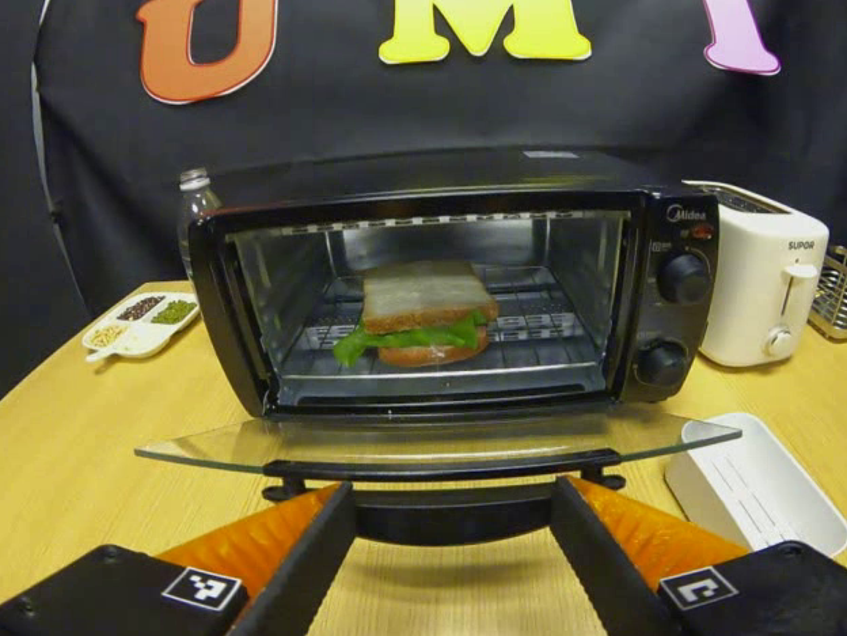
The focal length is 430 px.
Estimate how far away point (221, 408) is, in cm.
33.0
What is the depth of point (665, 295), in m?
0.241
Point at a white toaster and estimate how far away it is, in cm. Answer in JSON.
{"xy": [768, 237], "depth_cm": 27.2}
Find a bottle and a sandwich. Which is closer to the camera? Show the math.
Bottle: pixel (201, 200), depth ≈ 33.9 cm
Sandwich: pixel (430, 309), depth ≈ 29.8 cm
Compare the depths: 29.8 < 33.9
Closer to the camera: sandwich
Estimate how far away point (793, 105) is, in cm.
54.5
